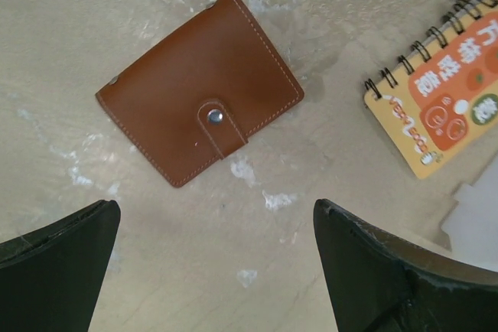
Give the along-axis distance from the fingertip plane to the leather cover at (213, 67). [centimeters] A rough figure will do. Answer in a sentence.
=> Only counting the approach direction, the leather cover at (213, 67) is forward of the fingertip plane by 9 cm.
